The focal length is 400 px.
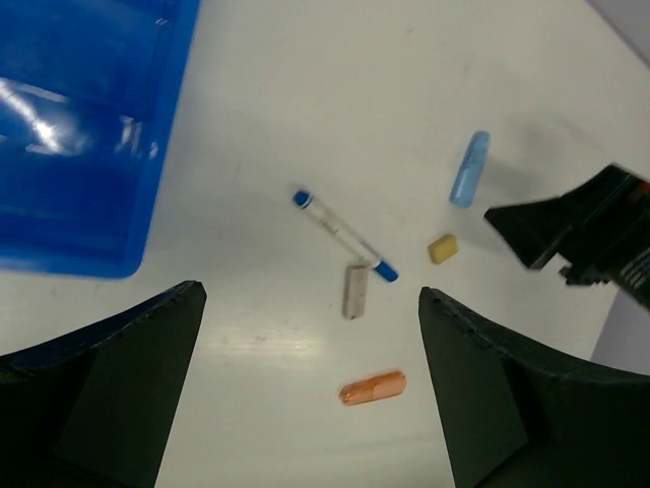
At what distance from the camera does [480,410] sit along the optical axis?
0.292 feet

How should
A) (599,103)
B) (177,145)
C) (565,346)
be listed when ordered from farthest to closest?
(565,346) → (599,103) → (177,145)

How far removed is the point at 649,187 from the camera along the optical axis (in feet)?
0.961

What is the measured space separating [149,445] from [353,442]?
41.1cm

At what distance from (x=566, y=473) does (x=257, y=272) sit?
305 mm

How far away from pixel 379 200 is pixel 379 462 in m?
0.335

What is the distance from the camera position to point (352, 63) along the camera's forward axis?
1.131 feet

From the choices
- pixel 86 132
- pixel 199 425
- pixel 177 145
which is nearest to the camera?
pixel 86 132

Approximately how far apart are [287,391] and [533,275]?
0.385 meters

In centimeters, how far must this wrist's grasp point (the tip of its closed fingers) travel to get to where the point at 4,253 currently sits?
15.6

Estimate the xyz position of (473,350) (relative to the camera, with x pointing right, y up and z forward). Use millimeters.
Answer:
(35, -24, 93)

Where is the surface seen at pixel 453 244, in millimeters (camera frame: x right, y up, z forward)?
(145, 4, 450)

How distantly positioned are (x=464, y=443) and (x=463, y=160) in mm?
386

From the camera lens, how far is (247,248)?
13.40 inches

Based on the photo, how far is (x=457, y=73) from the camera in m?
0.403

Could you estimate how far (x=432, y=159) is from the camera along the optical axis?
0.415m

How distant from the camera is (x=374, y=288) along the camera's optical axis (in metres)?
0.422

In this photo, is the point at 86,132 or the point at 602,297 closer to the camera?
the point at 86,132

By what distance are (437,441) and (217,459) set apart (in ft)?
1.045

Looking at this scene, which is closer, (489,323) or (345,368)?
(489,323)

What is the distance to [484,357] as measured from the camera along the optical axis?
8.6 cm

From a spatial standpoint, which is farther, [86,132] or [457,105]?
[457,105]

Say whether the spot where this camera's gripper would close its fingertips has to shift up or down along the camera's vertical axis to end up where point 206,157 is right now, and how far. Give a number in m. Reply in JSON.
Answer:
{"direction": "up", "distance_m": 0.086}

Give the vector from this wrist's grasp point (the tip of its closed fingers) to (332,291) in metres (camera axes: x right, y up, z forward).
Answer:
(0.014, -0.026, 0.247)

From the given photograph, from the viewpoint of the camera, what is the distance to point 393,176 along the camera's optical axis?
0.397 meters

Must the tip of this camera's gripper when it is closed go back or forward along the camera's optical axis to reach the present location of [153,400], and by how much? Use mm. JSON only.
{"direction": "back", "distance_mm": 40}

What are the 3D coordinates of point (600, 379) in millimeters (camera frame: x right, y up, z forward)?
(42, -20, 60)
